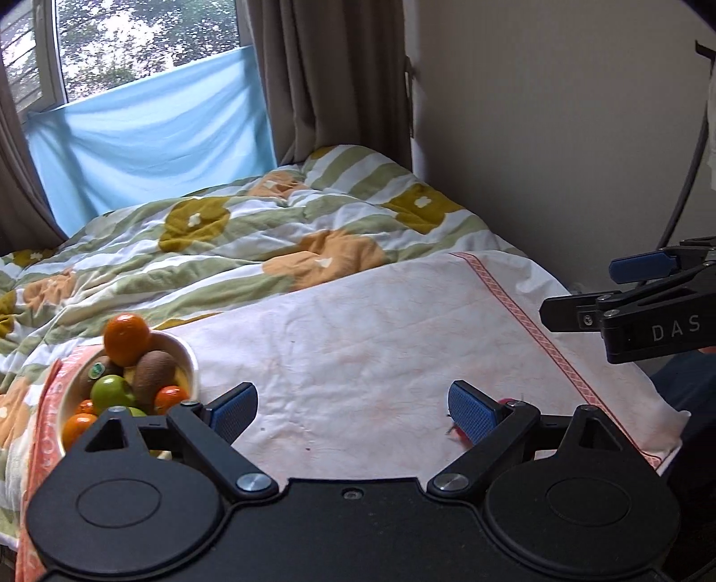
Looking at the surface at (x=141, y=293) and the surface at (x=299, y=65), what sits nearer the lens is the surface at (x=141, y=293).
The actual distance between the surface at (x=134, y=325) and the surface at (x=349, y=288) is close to 27.0 cm.
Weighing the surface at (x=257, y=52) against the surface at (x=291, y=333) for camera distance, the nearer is the surface at (x=291, y=333).
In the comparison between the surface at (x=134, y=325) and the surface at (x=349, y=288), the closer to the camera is the surface at (x=134, y=325).
